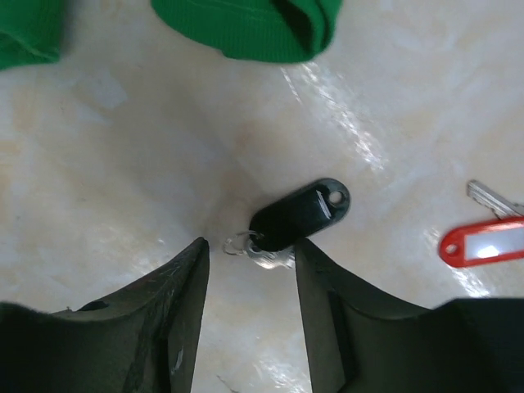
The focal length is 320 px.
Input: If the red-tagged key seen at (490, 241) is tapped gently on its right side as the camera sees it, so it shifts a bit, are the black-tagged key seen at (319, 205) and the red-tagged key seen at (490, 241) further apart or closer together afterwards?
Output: Closer together.
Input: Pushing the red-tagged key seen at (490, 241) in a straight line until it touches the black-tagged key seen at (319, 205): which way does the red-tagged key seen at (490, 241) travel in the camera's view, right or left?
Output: Left.
